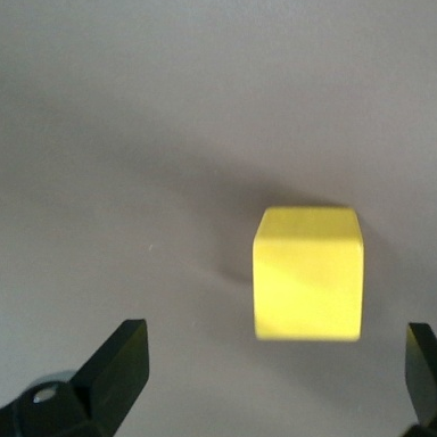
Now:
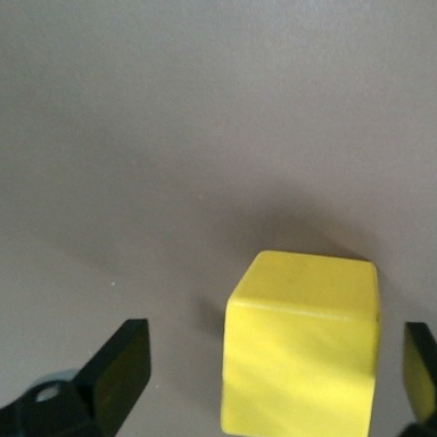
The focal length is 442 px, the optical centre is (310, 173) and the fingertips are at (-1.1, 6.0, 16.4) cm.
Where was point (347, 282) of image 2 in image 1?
[336, 224]
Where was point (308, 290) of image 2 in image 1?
[309, 230]
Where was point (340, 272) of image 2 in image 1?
[330, 217]
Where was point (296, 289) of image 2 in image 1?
[300, 231]
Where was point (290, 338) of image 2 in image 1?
[300, 264]
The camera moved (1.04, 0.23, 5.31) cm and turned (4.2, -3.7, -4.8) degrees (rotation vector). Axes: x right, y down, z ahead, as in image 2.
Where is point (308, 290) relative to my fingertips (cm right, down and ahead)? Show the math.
In image 1: (309, 230)
Lens distortion: small
Without the rotation = (309, 230) rotated by (-4.2, 3.7, 4.8) degrees = (332, 264)
Shift in y = 264 - 290 = -26 px
Pixels from centre = 264 - 173 = 91 px
Depth = (focal length * move down - pixels from centre * move ahead) / shift = (442 * 0.23 - 91 * 5.31) / (-26) = (101.66 - 483.21) / (-26) = -381.55 / (-26) = 14.7 cm
Right of the camera = (x - centre x) * depth / focal length = (308 - 310) * 14.7 / 442 = -0.1 cm
Down from the camera = (y - centre y) * depth / focal length = (290 - 173) * 14.7 / 442 = 3.9 cm
Offset = (right, down, depth) - fingertips = (-0.1, 3.9, 14.7) - (-1.1, 6.0, 16.4) = (1.0, -2.1, -1.7) cm
Would closing now pinch that exact spot? no
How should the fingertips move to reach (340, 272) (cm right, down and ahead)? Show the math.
In image 1: (330, 217)
Lens distortion: small
Without the rotation = (330, 217) rotated by (-4.2, 3.7, 4.8) degrees = (354, 253)
Shift in y = 253 - 272 = -19 px
Pixels from centre = 253 - 173 = 80 px
Depth = (focal length * move down - pixels from centre * move ahead) / shift = (442 * 0.23 - 80 * 5.31) / (-19) = (101.66 - 424.8) / (-19) = -323.14 / (-19) = 17.0 cm
Right of the camera = (x - centre x) * depth / focal length = (340 - 310) * 17.0 / 442 = 1.2 cm
Down from the camera = (y - centre y) * depth / focal length = (272 - 173) * 17.0 / 442 = 3.8 cm
Offset = (right, down, depth) - fingertips = (1.2, 3.8, 17.0) - (-1.1, 6.0, 16.4) = (2.3, -2.2, 0.6) cm
Would closing now pinch that exact spot? no
